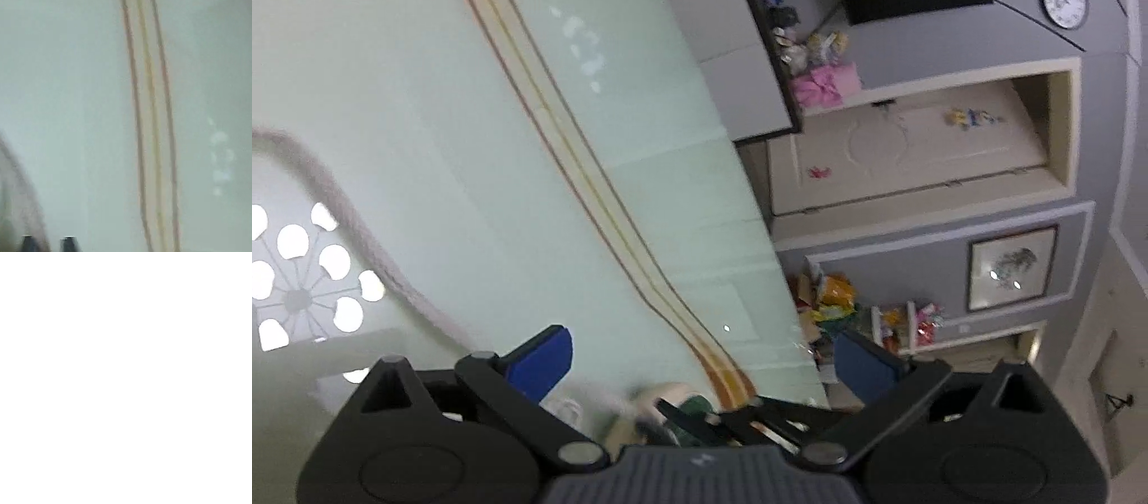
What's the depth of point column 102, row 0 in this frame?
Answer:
29.5 centimeters
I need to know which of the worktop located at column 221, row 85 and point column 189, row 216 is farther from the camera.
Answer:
the worktop located at column 221, row 85
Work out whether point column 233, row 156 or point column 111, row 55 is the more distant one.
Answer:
point column 233, row 156
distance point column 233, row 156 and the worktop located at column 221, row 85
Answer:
9.0 centimeters
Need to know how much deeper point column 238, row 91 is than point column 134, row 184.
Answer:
14.9 centimeters
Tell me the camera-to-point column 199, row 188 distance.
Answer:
35.2 centimeters
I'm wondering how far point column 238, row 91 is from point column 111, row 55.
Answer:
22.4 centimeters
